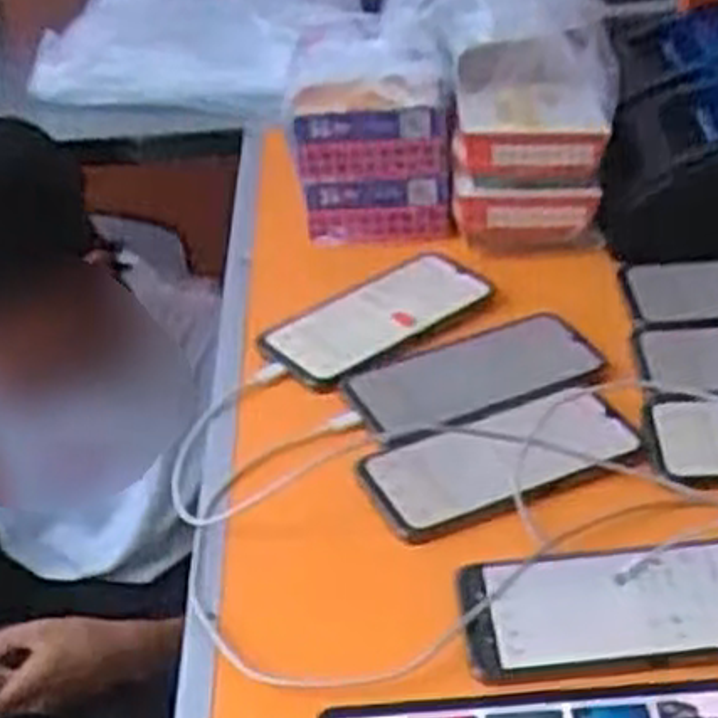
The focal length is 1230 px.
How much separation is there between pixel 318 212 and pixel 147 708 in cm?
45.1

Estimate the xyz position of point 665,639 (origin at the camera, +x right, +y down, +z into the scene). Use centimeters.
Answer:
(15.9, 14.6, 62.7)

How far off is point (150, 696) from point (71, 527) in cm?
34.0

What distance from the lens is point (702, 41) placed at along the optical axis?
1.008 metres

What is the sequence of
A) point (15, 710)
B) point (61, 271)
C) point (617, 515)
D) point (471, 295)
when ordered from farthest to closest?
point (61, 271), point (15, 710), point (471, 295), point (617, 515)

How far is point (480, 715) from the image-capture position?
602 millimetres

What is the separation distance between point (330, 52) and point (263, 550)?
0.435 metres

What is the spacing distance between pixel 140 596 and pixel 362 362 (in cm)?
63.6

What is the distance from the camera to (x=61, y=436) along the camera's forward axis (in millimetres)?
1199

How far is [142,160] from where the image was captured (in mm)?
1163

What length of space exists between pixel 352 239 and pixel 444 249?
7.8cm

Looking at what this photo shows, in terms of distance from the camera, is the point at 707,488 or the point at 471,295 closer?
the point at 707,488

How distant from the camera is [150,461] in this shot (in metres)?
1.208

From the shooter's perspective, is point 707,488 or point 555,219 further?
point 555,219

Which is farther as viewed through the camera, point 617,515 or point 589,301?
point 589,301

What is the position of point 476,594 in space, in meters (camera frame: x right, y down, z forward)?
(0.065, 0.130, 0.668)

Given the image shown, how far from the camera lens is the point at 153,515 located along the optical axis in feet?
4.203

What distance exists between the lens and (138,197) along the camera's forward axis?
1.192 m

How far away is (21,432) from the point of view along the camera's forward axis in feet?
3.913

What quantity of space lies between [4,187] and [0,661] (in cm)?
41.2

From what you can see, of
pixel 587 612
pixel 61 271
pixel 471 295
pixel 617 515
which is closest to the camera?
pixel 587 612

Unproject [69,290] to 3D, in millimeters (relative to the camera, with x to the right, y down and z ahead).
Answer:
(-264, -62, 1134)

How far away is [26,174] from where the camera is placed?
42.52 inches
